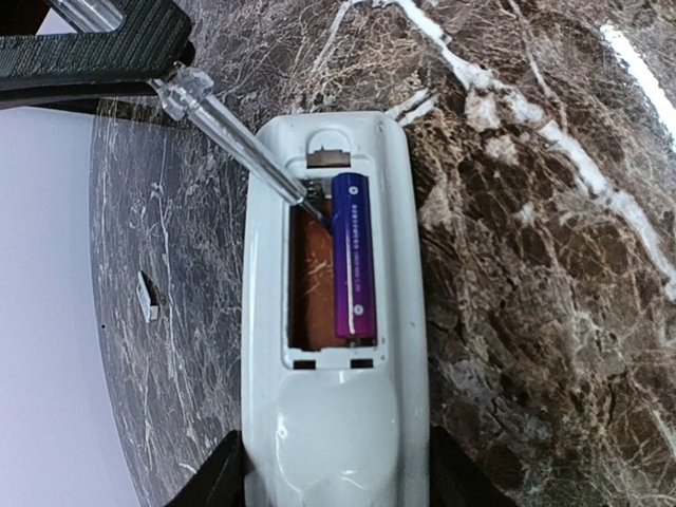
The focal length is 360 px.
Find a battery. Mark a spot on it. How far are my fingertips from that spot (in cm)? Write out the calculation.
Where the fingertips would meet: pixel (337, 446), depth ≈ 9.2 cm
Battery: pixel (353, 243), depth ≈ 9.0 cm
Forward = object depth − fingertip depth = 9.0 − 9.2 = -0.2 cm
Right of the fingertips ≈ 0.4 cm
Down from the fingertips ≈ -5.7 cm
Straight-line distance = √(forward² + right² + down²) = √((-0.2)² + 0.4² + (-5.7)²) = 5.7 cm
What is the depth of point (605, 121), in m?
0.07
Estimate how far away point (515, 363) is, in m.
0.09
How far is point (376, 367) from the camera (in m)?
0.08
